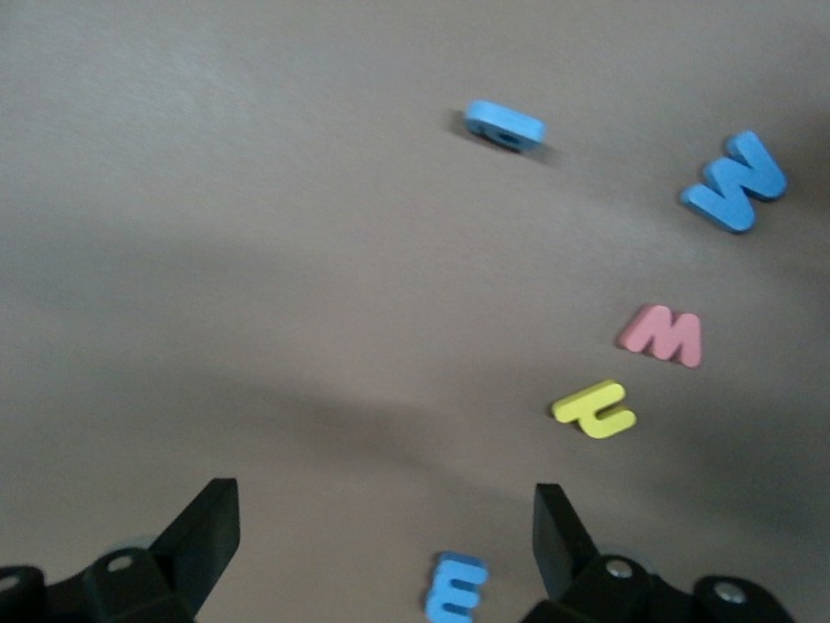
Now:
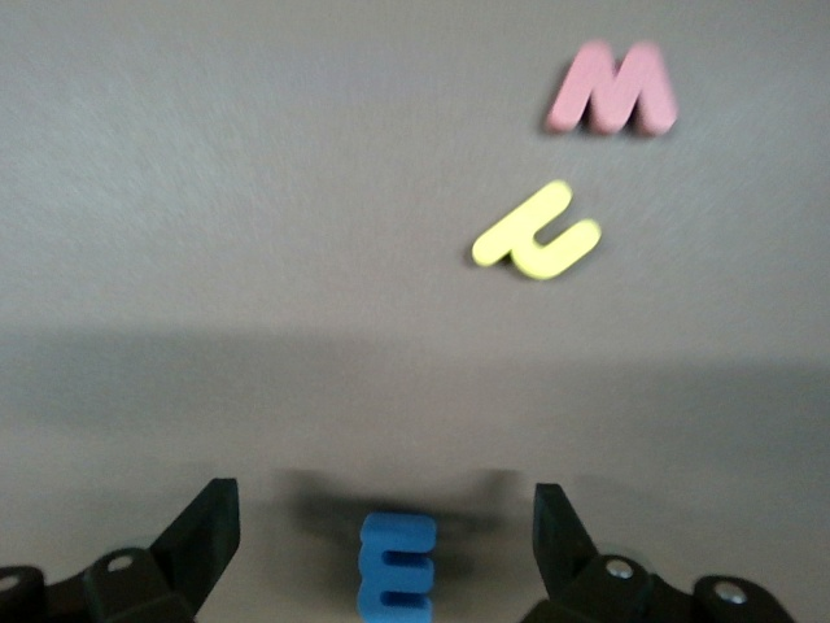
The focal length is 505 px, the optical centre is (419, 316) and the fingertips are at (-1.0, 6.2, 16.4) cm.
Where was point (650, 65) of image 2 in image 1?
[692, 329]
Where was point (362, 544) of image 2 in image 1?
[439, 573]
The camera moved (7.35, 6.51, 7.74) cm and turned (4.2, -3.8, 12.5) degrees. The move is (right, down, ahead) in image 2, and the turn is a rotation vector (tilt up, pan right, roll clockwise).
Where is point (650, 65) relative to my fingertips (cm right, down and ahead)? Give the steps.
Same point in image 1: (692, 329)
Lens distortion: small
Corrected for the turn = (692, 329) rotated by (-4.2, 3.8, -12.5) degrees = (737, 301)
Disparity in y = 301 − 65 = 236 px
Pixels from centre = 301 − 316 = -15 px
Depth = (focal length × move down − pixels from centre × move ahead) / disparity = (505 × 6.51 − (-15) × 7.74) / 236 = (3287.55 − (-116.1)) / 236 = 3403.65 / 236 = 14.4 cm
Right of the camera ≈ 6.7 cm
Down from the camera ≈ -7.3 cm
From the fingertips = (right, down, depth) − fingertips = (6.7, -7.3, 14.4) − (-1.0, 6.2, 16.4) = (7.7, -13.5, -2.0) cm
If I closed now, would that point be between the fingertips? no
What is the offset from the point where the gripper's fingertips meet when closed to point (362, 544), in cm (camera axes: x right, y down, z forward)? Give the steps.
Same point in image 1: (439, 573)
Lens distortion: small
Corrected for the turn = (439, 573) rotated by (-4.2, 3.8, -12.5) degrees = (536, 609)
Disparity in x = 536 − 362 = 174 px
Pixels from centre = 536 − 419 = 117 px
Depth = (focal length × move right − pixels from centre × move ahead) / disparity = (505 × 7.35 − 117 × 7.74) / 174 = (3711.75 − 905.58) / 174 = 2806.17 / 174 = 16.1 cm
Right of the camera = (x − centre x) × depth / focal length = (362 − 419) × 16.1 / 505 = -1.8 cm
Down from the camera = (y − centre y) × depth / focal length = (544 − 316) × 16.1 / 505 = 7.3 cm
From the fingertips = (right, down, depth) − fingertips = (-1.8, 7.3, 16.1) − (-1.0, 6.2, 16.4) = (-0.8, 1.1, -0.3) cm
If I closed now, would that point be between the fingertips? maybe
